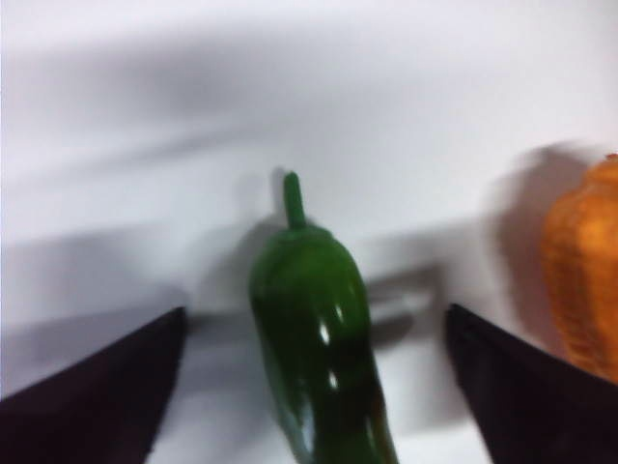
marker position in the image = No marker in this image
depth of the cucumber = 4 inches
